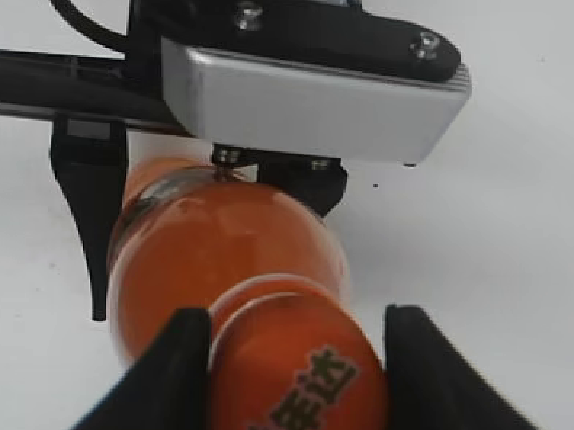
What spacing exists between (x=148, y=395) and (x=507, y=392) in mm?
347

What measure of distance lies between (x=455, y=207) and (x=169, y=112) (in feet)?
0.653

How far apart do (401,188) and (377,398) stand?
272 mm

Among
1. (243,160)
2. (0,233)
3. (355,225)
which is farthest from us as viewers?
(355,225)

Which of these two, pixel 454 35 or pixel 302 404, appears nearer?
pixel 302 404

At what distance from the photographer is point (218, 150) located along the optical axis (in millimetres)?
221

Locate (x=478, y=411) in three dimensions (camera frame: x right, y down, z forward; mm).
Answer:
(23, 24, 85)

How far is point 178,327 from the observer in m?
0.109

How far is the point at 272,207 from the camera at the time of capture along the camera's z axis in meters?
0.173

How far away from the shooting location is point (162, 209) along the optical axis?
0.183m

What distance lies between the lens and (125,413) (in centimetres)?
8.6

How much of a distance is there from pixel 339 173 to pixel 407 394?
160 mm

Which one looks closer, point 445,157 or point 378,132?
point 378,132

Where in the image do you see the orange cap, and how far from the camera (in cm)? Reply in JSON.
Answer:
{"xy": [301, 407], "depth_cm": 10.5}

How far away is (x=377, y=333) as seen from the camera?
14.83 inches

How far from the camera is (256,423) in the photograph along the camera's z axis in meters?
0.105

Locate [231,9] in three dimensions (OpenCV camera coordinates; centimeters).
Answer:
(-1.2, -4.5, 15.7)

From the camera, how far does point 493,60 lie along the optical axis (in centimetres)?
37.9
